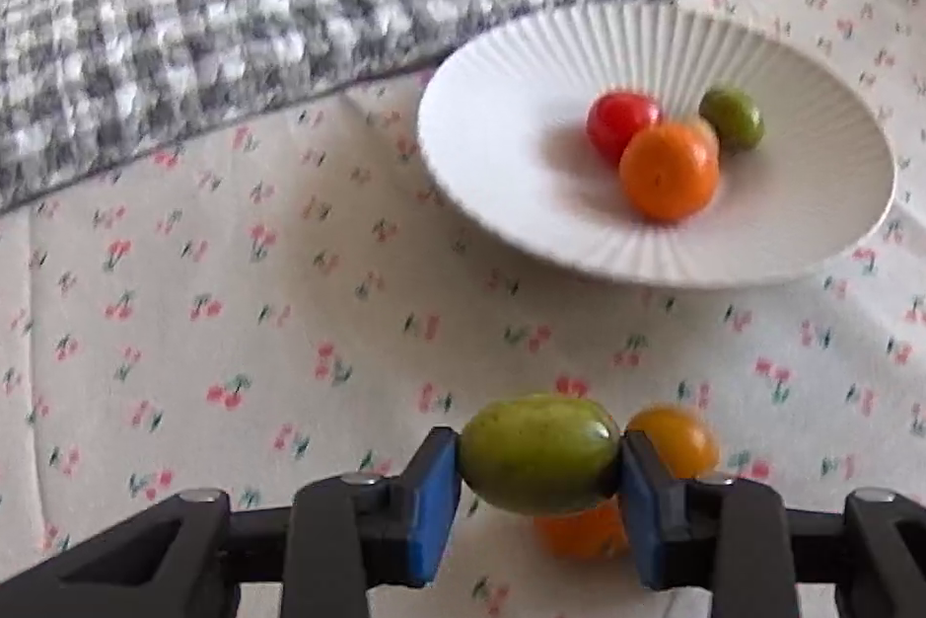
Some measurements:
> Given the cherry-print cloth near x=255, y=310, is the green fruit near x=540, y=453 down or up from it in the picture?
Down.
> Relative to the cherry-print cloth near x=255, y=310, is the green fruit near x=540, y=453 on the left or the right in the image?
Right.
> Locate the orange near x=667, y=163 first; is the cherry-print cloth near x=255, y=310 on its left or right side in the image?
Left.
> Does the white plate near x=502, y=115 need to move down or up in the image so that it reaches the cherry-print cloth near x=255, y=310?
Down.
> Moving the white plate near x=502, y=115 toward the orange near x=667, y=163: is that a move to the left or to the right in this view?
Right.
> In the image, to move the cherry-print cloth near x=255, y=310 to the orange near x=667, y=163, is the direction down or up?
Up.
> Is the orange near x=667, y=163 more than 0.03 meters wide?
Yes.
